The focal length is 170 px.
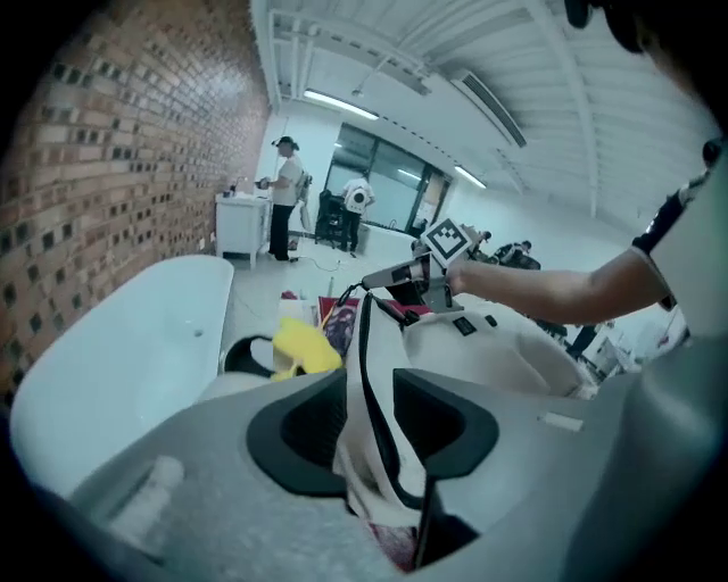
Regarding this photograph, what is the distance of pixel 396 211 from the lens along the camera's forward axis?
4307 millimetres

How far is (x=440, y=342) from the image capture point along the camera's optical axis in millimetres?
273

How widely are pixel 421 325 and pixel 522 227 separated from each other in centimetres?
466.6

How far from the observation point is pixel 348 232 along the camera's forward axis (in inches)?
134.31

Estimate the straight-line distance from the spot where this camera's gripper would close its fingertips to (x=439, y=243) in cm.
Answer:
21.6

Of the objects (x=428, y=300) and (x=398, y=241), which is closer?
(x=428, y=300)

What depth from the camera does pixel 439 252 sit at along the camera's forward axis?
0.825 ft

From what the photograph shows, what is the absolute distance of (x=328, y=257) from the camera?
2.916m

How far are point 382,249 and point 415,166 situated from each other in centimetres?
254.5

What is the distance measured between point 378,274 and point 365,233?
3.362m

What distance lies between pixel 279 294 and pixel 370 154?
12.062 ft

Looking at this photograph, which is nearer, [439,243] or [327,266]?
[439,243]

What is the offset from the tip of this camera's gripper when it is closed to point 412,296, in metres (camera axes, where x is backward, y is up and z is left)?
(-0.206, 0.034, -0.078)

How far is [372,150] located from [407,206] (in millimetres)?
1703

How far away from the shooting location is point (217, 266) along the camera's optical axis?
0.821 metres

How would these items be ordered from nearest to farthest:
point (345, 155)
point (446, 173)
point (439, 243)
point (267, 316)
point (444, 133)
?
point (439, 243), point (267, 316), point (444, 133), point (345, 155), point (446, 173)

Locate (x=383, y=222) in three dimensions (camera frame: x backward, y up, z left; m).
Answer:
(-4.321, 1.669, -0.447)

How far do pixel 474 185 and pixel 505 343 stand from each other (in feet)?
17.957

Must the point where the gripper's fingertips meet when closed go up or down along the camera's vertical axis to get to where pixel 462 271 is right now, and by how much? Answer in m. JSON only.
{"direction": "up", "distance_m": 0.080}

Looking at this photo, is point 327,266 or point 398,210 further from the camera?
point 398,210

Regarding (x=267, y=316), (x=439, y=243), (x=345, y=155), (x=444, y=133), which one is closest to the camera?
(x=439, y=243)

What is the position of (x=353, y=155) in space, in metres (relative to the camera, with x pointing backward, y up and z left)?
(-3.230, 2.875, 0.299)

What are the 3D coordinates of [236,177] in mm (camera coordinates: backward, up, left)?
(-1703, 1417, 1710)

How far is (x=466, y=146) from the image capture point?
2592 millimetres

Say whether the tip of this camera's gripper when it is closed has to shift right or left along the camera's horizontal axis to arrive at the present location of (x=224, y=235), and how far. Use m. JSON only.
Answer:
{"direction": "left", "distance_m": 1.605}

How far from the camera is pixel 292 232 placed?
336.3cm

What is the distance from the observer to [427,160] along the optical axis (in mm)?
3784
